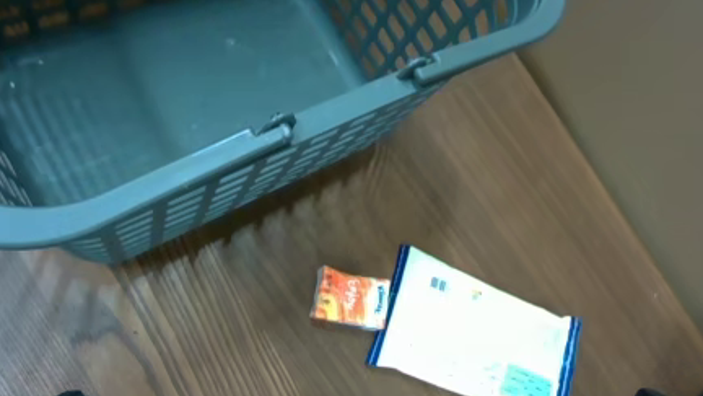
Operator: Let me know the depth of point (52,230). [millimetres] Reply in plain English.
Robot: Point (52,230) lies at roughly 227 mm from the camera.
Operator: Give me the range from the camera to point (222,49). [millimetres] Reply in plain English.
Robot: The picture puts point (222,49) at a depth of 574 mm.
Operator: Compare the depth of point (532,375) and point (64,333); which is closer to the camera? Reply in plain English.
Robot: Looking at point (532,375) and point (64,333), what sits nearer the lens is point (64,333).
